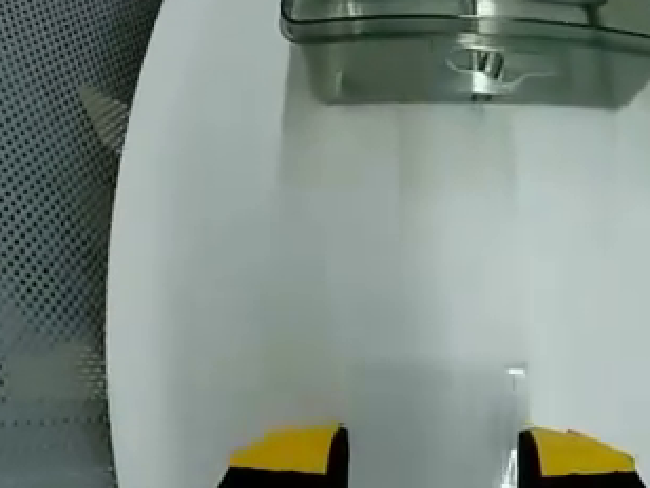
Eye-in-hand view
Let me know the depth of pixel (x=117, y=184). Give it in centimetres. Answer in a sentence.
The estimated depth of pixel (x=117, y=184) from the camera is 16.2 cm.

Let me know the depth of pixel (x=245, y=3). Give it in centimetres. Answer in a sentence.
The estimated depth of pixel (x=245, y=3) from the camera is 16.7 cm.

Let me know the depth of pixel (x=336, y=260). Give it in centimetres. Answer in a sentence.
The estimated depth of pixel (x=336, y=260) from the camera is 13.9 cm.

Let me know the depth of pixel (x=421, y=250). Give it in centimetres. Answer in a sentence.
The estimated depth of pixel (x=421, y=250) from the camera is 13.4 cm.

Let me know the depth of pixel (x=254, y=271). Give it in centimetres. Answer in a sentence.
The estimated depth of pixel (x=254, y=271) from the camera is 14.3 cm.

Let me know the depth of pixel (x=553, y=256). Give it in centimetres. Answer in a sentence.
The estimated depth of pixel (x=553, y=256) from the camera is 12.5 cm.

